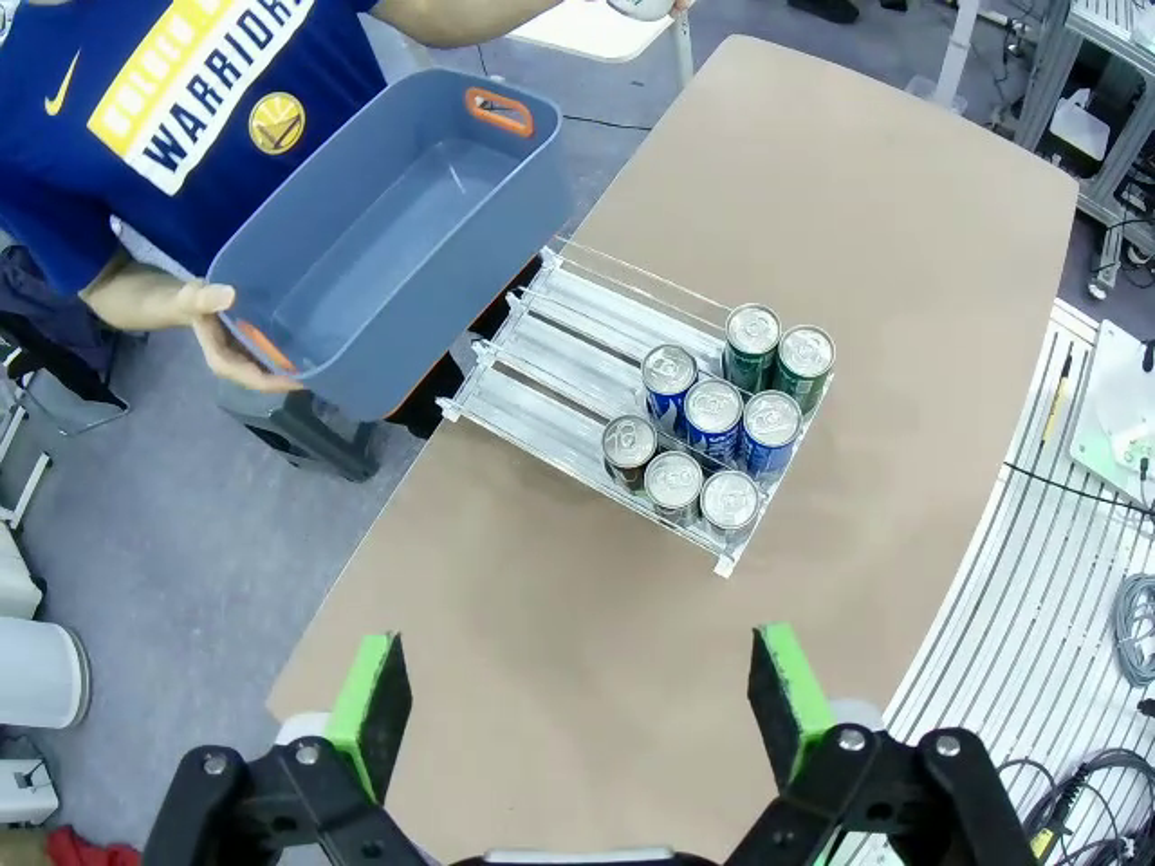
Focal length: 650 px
The width across the blue POCARI SWEAT can @ (771, 419) works out to 5.0 centimetres.
The photo places the blue POCARI SWEAT can @ (771, 419) at a depth of 54.6 centimetres.
